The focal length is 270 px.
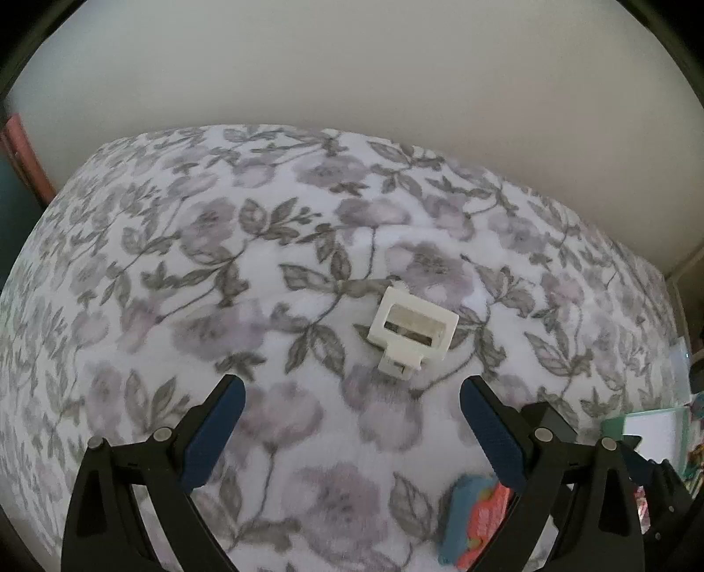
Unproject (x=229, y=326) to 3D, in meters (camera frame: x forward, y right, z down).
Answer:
(0.178, -0.086, 0.017)

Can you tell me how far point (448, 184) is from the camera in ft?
0.866

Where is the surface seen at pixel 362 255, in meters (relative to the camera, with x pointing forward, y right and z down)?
(0.211, 0.009, -0.036)

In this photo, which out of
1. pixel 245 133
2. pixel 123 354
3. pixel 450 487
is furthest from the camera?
pixel 245 133

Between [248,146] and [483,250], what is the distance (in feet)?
0.976

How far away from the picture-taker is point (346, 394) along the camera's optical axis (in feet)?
0.549

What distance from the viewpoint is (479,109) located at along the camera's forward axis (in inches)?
9.68

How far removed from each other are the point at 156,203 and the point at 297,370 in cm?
25.4

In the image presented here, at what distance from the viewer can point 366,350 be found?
0.181 m

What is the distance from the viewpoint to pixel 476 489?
4.92 inches

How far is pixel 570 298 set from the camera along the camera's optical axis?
0.688 ft

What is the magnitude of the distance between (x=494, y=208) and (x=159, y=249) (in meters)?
0.348

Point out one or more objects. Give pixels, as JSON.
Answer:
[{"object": "white clip", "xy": [411, 330]}]

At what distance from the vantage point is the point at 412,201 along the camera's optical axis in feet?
0.809

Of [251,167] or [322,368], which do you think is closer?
[322,368]

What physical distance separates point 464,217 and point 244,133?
0.991 ft

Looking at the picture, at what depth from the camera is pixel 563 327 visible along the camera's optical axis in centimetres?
19.5

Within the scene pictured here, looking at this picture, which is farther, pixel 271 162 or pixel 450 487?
pixel 271 162
